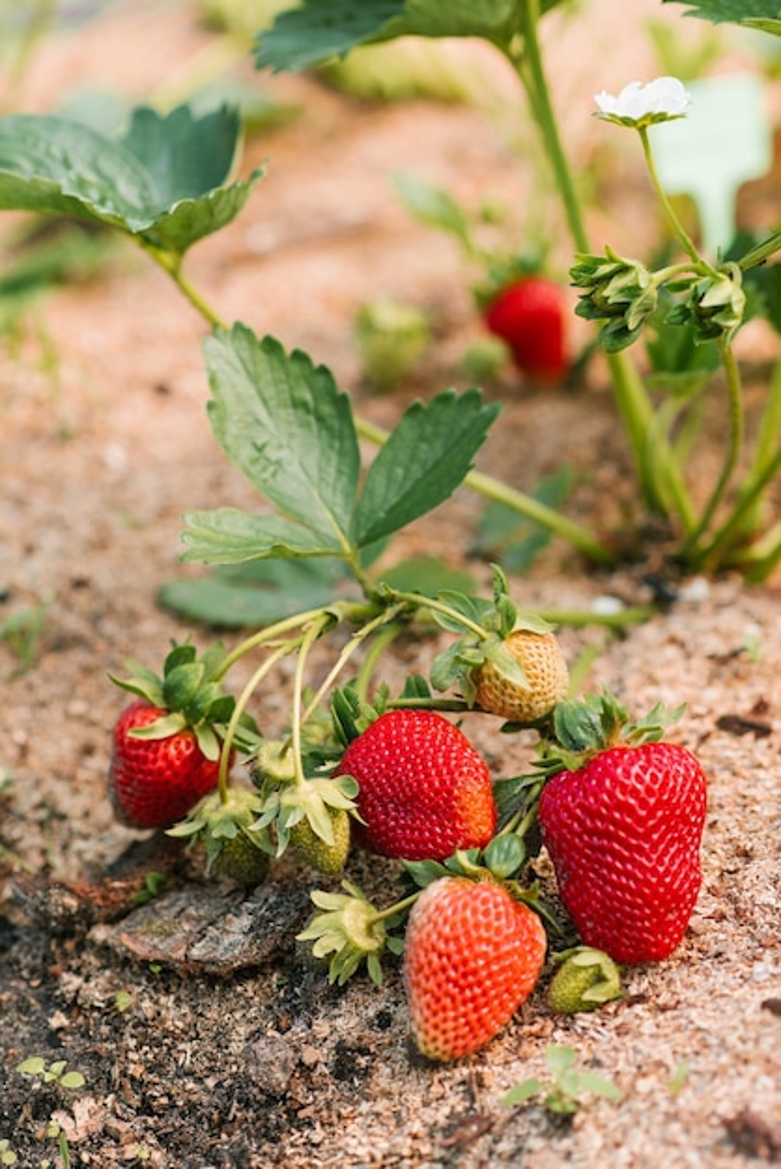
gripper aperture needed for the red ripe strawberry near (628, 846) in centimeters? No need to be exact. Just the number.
3
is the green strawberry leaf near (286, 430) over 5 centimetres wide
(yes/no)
no
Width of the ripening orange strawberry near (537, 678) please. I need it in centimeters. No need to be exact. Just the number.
2
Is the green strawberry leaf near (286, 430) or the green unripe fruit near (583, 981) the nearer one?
green unripe fruit
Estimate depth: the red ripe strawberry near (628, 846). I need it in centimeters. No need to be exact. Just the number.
43
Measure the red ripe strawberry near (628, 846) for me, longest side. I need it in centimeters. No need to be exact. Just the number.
4
